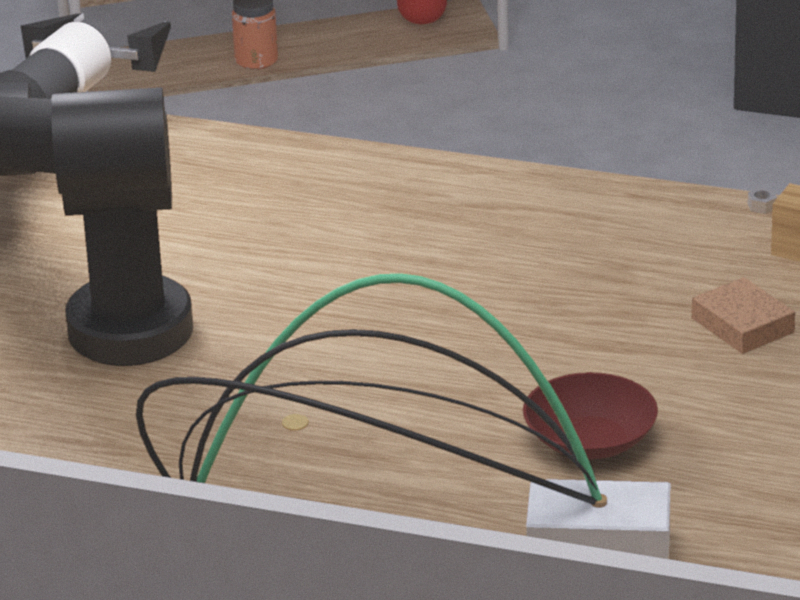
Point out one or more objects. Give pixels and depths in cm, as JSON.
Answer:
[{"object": "nut", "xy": [761, 200], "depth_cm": 329.7}, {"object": "box", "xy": [743, 315], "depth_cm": 310.3}]

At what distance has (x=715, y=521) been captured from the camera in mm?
2876

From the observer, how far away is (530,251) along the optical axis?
10.684ft

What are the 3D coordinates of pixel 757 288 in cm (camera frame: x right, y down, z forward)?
(33.4, -1.1, 314.2)

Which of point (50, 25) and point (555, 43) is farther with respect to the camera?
point (555, 43)

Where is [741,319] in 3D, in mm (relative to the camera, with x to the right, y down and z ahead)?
(314, 18, 3098)

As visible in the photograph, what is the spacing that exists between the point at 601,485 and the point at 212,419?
33.4 centimetres

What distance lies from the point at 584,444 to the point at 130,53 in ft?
2.34

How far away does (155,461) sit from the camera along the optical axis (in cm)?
282.6

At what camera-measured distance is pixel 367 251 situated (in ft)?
10.72

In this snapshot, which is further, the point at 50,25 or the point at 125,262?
the point at 50,25

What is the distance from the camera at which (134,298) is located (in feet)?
10.16

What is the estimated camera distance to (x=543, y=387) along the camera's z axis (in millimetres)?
2755

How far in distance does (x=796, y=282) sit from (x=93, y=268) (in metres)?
0.67

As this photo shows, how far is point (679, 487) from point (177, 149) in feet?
2.54

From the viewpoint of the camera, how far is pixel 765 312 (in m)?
3.11

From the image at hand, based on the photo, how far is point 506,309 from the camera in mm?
3170

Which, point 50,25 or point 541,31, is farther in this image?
point 541,31
